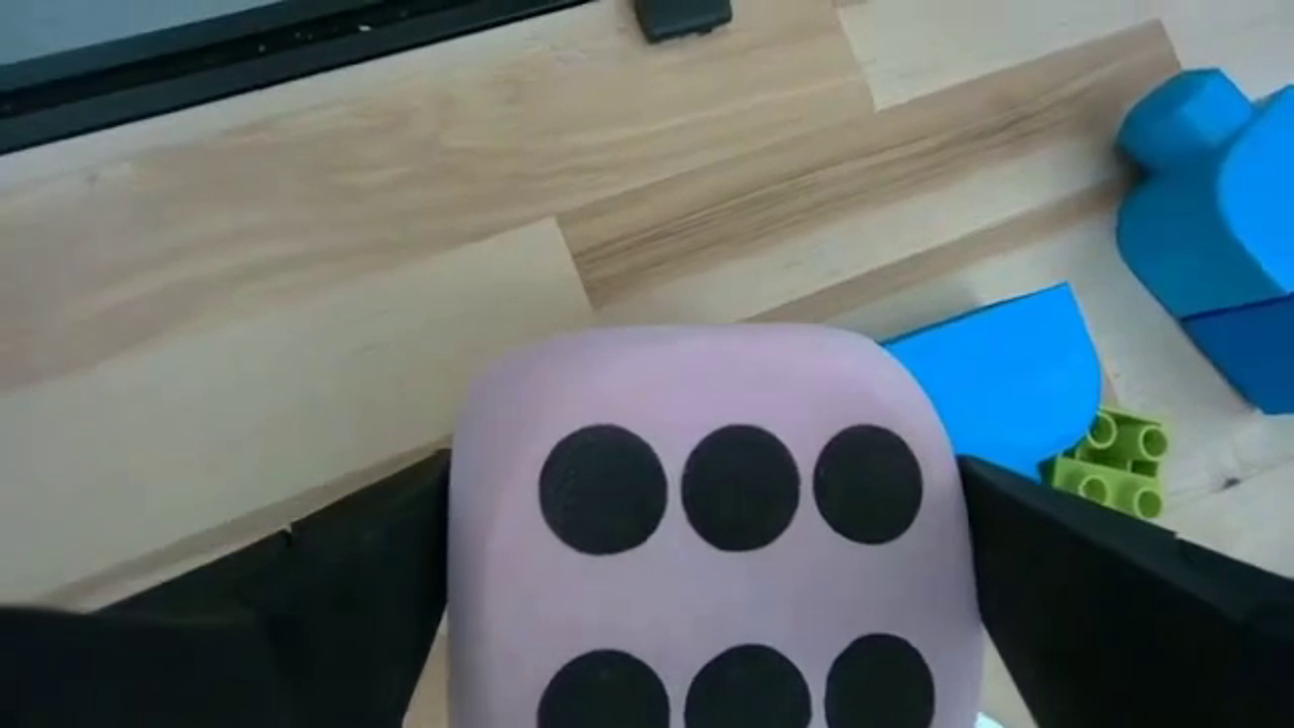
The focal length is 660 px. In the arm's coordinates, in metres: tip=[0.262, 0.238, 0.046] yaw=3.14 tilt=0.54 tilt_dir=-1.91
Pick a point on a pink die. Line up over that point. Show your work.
Pink die: pixel (712, 579)
Where the gripper would land: (710, 478)
Gap right in the image: about -0.007 m
Gap up in the image: about -0.012 m
Image right, in the arm's axes = (cos(yaw), sin(yaw)) = (cos(3.14), sin(3.14)) = (-1.000, 0.002)
Image up, in the arm's axes = (-sin(yaw), cos(yaw)) = (-0.002, -1.000)
Move = gap right * image right + gap up * image up = -0.007 * (-1.000, 0.002) + (-0.012) * (-0.002, -1.000) = (0.007, 0.012) m
Goal = tip + move = (0.262, 0.238) + (0.007, 0.012) = (0.269, 0.250) m
Distance to move = sqrt(0.007^2 + 0.012^2) = 0.014 m
Lined up already (within 0.02 m)? 0.014 < 0.02, so yes
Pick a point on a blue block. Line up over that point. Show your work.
Blue block: pixel (1206, 215)
Where the gripper would land: (710, 478)
Gap right in the image: about 0.148 m
Gap up in the image: about 0.068 m
Image right, in the arm's axes = (cos(yaw), sin(yaw)) = (cos(3.14), sin(3.14)) = (-1.000, 0.002)
Image up, in the arm's axes = (-sin(yaw), cos(yaw)) = (-0.002, -1.000)
Move = gap right * image right + gap up * image up = 0.148 * (-1.000, 0.002) + 0.068 * (-0.002, -1.000) = (-0.148, -0.068) m
Goal = tip + move = (0.262, 0.238) + (-0.148, -0.068) = (0.114, 0.170) m
Distance to move = sqrt((-0.148)^2 + (-0.068)^2) = 0.163 m
Lined up already (within 0.02 m)? 0.163 >= 0.02, so no
